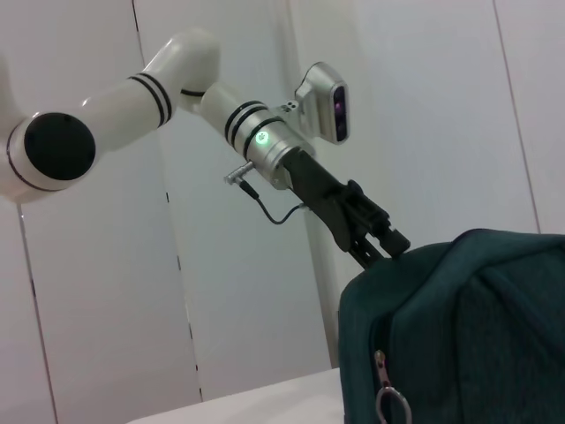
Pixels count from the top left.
Find the distance between the spot at (x=228, y=332) and the camera.
Approximately 5.0 feet
What's the length of the vector from the spot at (x=228, y=332) to the spot at (x=513, y=57)?
Approximately 3.6 feet
Quick one: depth of the spot at (x=461, y=120)?
Approximately 2.7 feet
What distance is the spot at (x=190, y=220) from the camera at?
Approximately 5.0 feet
How far is the spot at (x=231, y=162) from where the picture was taken?
Approximately 4.9 feet
From where the camera stands, is the spot at (x=192, y=347) or the spot at (x=513, y=57) closer?
The spot at (x=513, y=57)
What depth would a depth sensor at the camera report for the spot at (x=139, y=167)?
Approximately 4.9 feet
